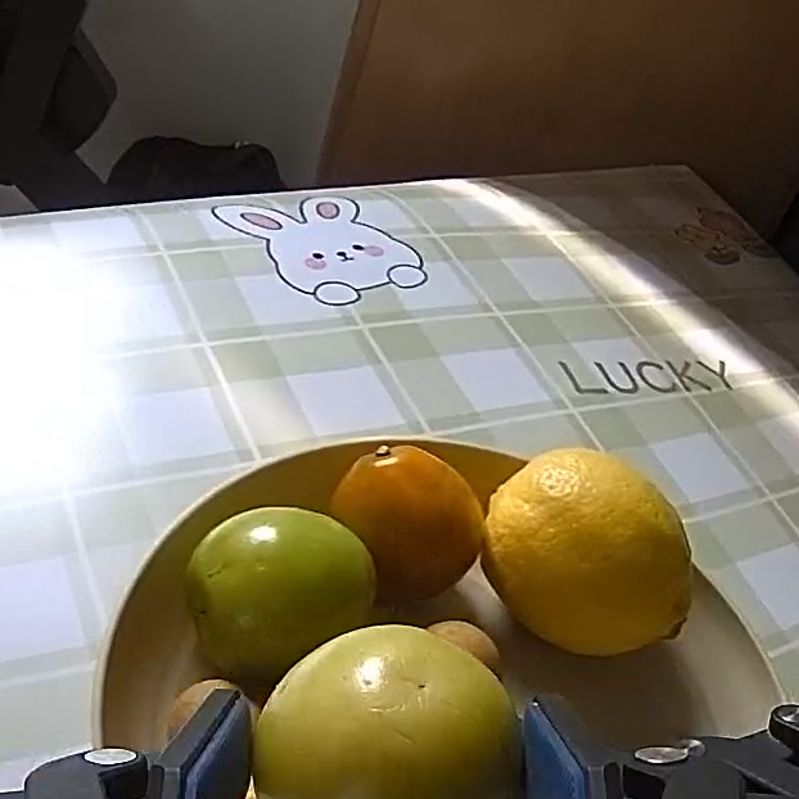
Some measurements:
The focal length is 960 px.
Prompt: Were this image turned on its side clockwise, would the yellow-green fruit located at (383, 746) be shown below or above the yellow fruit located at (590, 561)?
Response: above

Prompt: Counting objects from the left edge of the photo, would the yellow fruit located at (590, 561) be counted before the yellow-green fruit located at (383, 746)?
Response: no

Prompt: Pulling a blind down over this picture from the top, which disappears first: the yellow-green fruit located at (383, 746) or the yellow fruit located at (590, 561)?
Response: the yellow fruit

